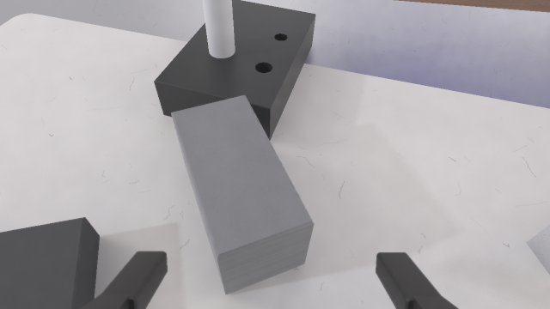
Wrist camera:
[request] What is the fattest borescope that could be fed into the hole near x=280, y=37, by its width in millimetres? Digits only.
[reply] 10
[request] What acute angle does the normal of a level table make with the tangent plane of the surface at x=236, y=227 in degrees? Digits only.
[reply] 90
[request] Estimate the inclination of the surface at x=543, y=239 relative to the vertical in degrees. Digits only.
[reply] 0
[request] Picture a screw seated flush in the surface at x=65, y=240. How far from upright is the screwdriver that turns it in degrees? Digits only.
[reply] 0
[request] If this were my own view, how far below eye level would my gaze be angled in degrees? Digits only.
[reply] 50
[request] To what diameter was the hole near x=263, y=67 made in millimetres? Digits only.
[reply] 12
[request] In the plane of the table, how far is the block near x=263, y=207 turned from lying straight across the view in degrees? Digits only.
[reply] 68
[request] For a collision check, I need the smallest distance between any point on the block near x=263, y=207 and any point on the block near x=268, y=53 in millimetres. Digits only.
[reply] 7
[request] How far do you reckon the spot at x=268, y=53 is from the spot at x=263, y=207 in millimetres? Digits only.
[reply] 131
